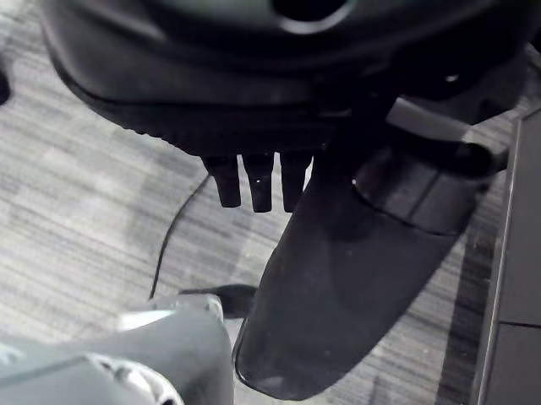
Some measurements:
How far is pixel (x=162, y=384) from me, looking through this camera?
(a) 11.3 inches
(b) 5.3 inches
(c) 2.5 inches
(d) 24.1 inches
Answer: (b)
Which of pixel (x=470, y=271) and pixel (x=14, y=247) is at the greater distance from the camera?
(a) pixel (x=14, y=247)
(b) pixel (x=470, y=271)
Answer: (b)
What's the camera depth reading for pixel (x=189, y=73)?
(a) 1.2 inches
(b) 0.8 inches
(c) 1.9 inches
(d) 0.5 inches
Answer: (c)
Depth to pixel (x=16, y=295), please.
(a) 37.3 inches
(b) 21.8 inches
Answer: (b)
